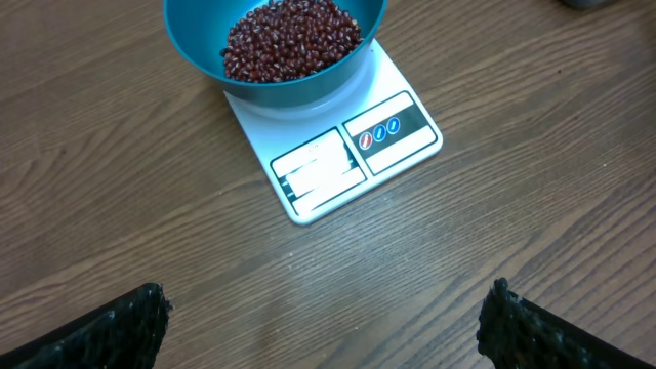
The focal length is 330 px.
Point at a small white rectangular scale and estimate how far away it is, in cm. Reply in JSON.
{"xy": [333, 145], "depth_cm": 29.3}
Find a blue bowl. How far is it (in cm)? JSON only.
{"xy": [201, 19], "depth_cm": 28.1}
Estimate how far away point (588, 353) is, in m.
0.059
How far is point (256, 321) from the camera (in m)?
0.272
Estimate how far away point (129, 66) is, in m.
0.361
